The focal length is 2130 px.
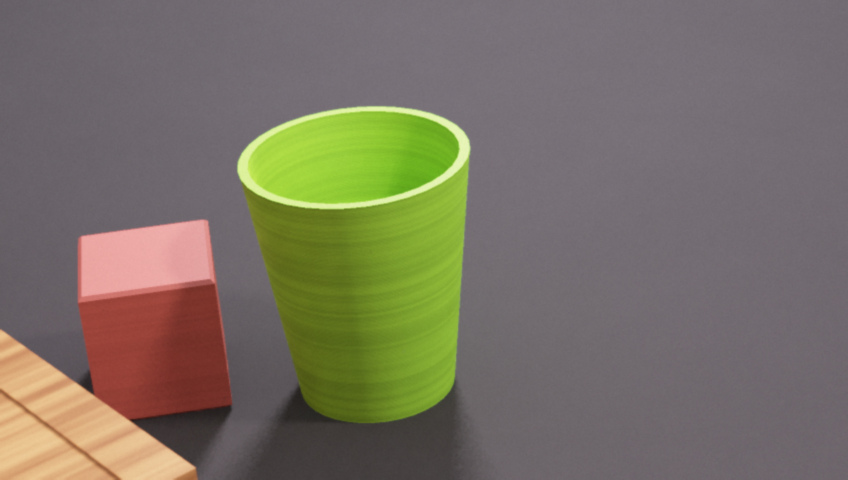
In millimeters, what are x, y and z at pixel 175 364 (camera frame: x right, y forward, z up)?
(-79, 678, -40)

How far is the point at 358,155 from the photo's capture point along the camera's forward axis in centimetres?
69.2

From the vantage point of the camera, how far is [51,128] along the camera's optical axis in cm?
89.8

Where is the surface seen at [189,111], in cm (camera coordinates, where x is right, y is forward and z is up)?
(-9.9, 90.2, 5.4)

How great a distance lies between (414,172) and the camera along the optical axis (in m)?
0.688

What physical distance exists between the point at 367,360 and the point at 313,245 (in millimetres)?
45

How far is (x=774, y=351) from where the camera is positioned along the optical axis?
2.271 feet

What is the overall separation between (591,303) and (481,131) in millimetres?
150

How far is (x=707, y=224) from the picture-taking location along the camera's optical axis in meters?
0.774

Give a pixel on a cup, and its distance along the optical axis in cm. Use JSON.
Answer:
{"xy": [364, 258], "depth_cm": 63.7}

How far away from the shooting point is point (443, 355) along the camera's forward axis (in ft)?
2.210

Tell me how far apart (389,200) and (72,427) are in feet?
0.880

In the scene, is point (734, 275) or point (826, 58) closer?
point (734, 275)

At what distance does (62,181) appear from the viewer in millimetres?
851

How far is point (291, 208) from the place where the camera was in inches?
24.88

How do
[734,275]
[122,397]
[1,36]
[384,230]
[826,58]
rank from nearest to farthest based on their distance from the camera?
[384,230]
[122,397]
[734,275]
[826,58]
[1,36]

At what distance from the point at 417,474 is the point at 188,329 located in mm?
88

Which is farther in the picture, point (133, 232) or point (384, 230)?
point (133, 232)
